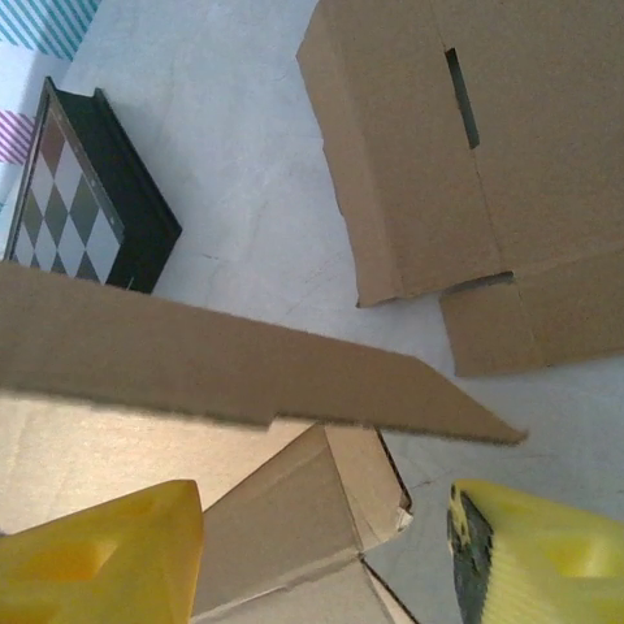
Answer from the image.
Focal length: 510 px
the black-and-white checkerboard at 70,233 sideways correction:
Left: 7.6 in
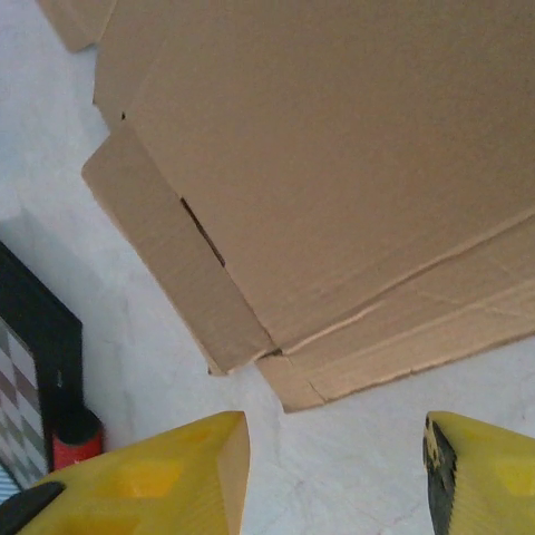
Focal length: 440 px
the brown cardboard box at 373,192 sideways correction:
Right: 0.6 in
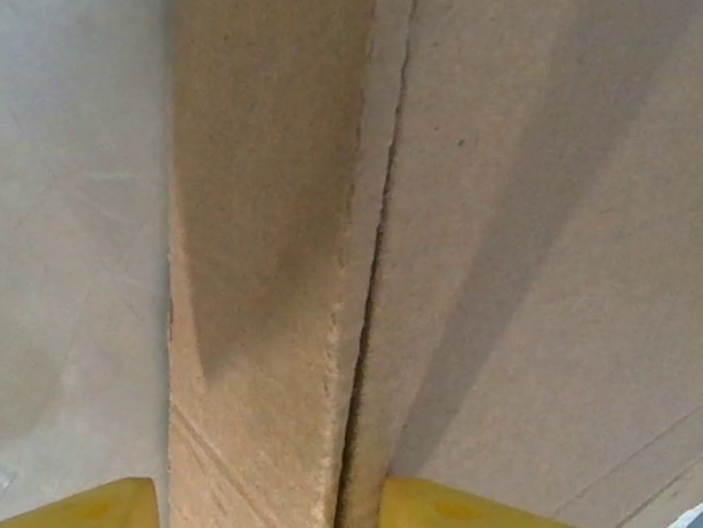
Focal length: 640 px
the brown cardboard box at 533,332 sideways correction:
Right: 1.7 in
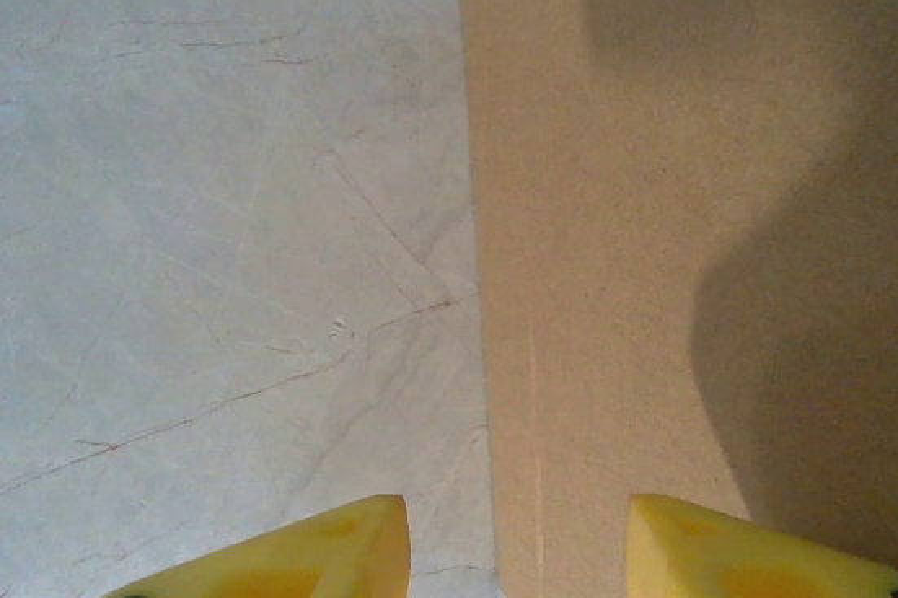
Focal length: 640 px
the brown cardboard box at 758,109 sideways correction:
Right: 1.2 in
